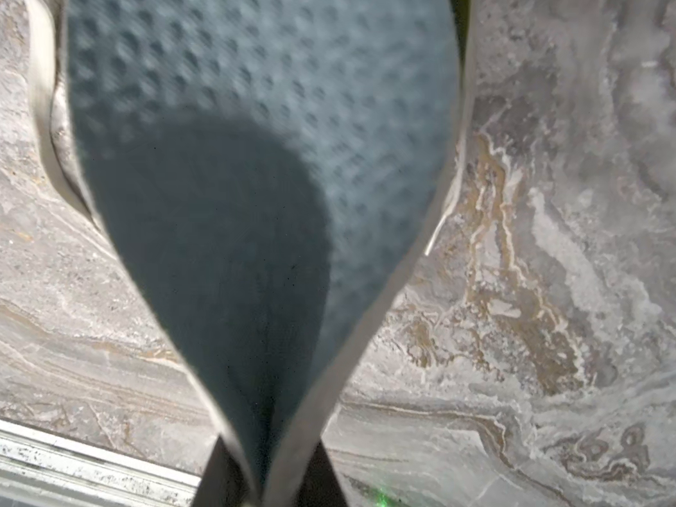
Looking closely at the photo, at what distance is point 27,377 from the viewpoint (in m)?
0.248

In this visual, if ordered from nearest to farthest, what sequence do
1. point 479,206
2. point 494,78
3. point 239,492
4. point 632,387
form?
point 239,492
point 494,78
point 479,206
point 632,387

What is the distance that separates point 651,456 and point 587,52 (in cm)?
22.2

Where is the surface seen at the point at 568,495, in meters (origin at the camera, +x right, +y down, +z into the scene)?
(0.134, 0.134, 0.299)

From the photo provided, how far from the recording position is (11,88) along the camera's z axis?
0.155 m

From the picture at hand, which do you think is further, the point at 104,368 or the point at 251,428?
the point at 104,368

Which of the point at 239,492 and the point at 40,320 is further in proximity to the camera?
the point at 40,320

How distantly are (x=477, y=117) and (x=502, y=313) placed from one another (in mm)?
94

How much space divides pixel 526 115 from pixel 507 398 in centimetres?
14.7

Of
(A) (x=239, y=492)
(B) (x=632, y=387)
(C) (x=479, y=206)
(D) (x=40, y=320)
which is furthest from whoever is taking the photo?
(B) (x=632, y=387)

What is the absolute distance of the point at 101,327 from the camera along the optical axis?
0.226 meters

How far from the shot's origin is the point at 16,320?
22.3cm

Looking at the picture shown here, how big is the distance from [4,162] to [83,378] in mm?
132

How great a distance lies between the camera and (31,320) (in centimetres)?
22.3

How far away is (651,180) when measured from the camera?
0.185 meters

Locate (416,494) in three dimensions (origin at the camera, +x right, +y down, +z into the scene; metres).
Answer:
(0.047, 0.142, 0.302)

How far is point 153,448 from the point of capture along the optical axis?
28.2 cm

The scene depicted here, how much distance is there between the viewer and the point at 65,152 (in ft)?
0.562

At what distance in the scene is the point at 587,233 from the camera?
0.198 meters

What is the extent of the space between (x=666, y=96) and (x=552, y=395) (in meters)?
0.147

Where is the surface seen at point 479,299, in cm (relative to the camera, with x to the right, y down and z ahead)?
(6.4, 1.9, 21.6)

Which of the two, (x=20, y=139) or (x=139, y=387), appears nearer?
(x=20, y=139)

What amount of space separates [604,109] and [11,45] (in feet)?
0.742
